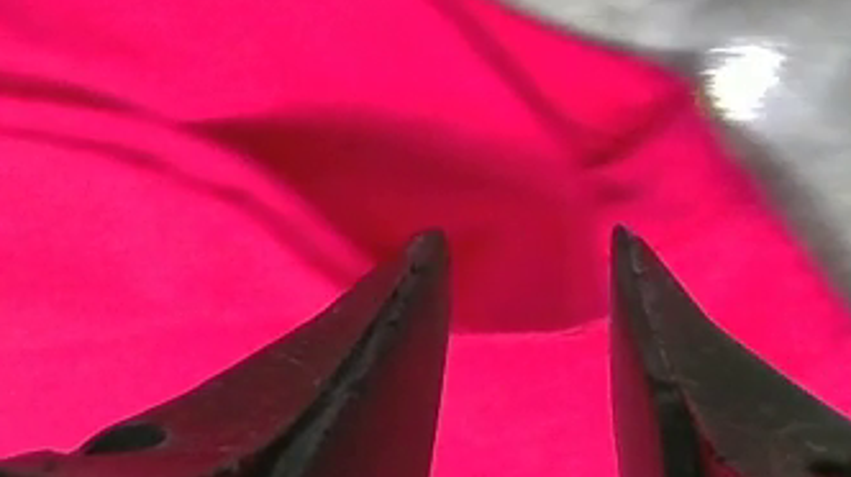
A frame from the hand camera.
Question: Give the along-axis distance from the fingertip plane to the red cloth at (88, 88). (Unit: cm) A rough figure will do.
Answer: Around 5 centimeters to go.

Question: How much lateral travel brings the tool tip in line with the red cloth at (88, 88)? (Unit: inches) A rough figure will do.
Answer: 4 inches left to line up with the red cloth at (88, 88).

